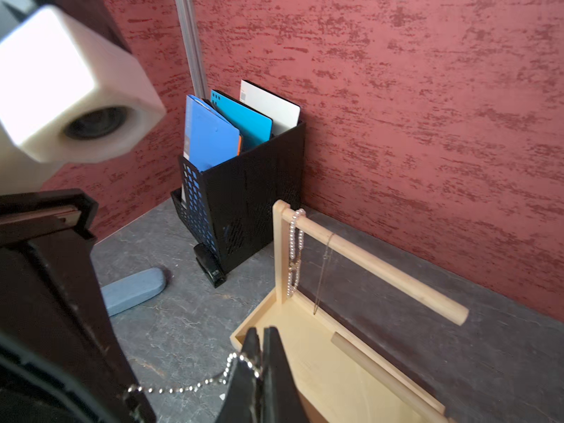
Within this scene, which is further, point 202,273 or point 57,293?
point 202,273

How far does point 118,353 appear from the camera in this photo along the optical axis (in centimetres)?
8.5

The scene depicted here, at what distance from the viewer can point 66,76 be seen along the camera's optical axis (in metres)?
0.051

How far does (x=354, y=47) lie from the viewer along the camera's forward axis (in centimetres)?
45.2

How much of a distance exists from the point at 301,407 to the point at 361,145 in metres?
0.546

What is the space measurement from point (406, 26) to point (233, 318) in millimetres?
572

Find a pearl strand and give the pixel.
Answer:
[294,252]

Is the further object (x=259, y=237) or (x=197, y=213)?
(x=259, y=237)

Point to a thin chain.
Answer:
(323, 270)

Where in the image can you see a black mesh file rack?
[249,205]

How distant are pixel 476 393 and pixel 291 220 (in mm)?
400

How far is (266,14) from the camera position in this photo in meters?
0.516

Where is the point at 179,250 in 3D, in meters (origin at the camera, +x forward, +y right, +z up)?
(0.601, -0.271, -0.095)

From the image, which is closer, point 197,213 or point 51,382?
point 51,382

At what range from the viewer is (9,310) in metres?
0.065

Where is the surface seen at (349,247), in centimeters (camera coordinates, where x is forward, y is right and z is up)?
(30.0, 8.1, -4.0)

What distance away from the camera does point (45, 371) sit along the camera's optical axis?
2.66 inches

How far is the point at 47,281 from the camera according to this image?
7.9 cm

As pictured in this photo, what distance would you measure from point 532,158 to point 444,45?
21.0cm

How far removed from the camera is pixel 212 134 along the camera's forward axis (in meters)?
0.453
